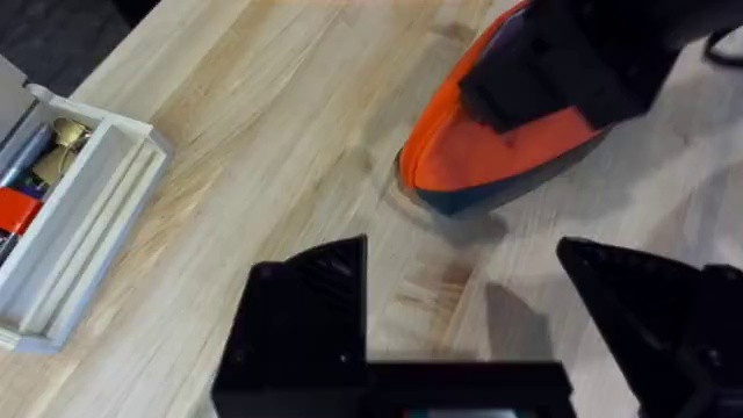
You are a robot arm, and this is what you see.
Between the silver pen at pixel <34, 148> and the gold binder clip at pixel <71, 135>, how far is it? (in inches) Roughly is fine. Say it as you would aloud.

one inch

